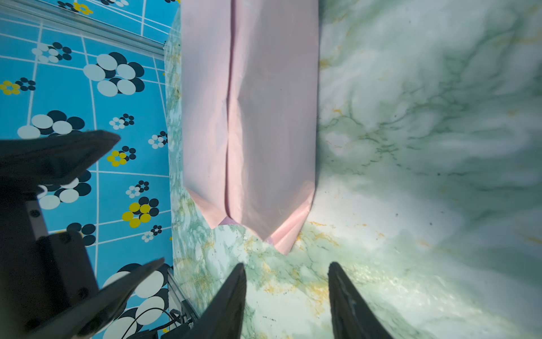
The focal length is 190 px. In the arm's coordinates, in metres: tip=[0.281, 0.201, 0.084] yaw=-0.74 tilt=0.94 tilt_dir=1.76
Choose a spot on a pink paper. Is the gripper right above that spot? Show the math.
Pink paper: pixel (251, 41)
Where the gripper would land: (355, 238)
Error right in the picture ≈ -0.020 m
Error up in the picture ≈ 0.117 m
Picture right, in the arm's axes = (cos(yaw), sin(yaw)) = (cos(-0.74), sin(-0.74)) = (0.738, -0.674)
Picture up, in the arm's axes = (-sin(yaw), cos(yaw)) = (0.674, 0.738)
Move = error right * picture right + error up * picture up = -0.020 * (0.738, -0.674) + 0.117 * (0.674, 0.738) = (0.064, 0.100) m
Target = tip + move = (0.281, 0.201) + (0.064, 0.100) = (0.345, 0.301) m
Distance to move = sqrt(0.064^2 + 0.100^2) = 0.119 m
Lined up (within 0.02 m)? 0.119 >= 0.02, so no
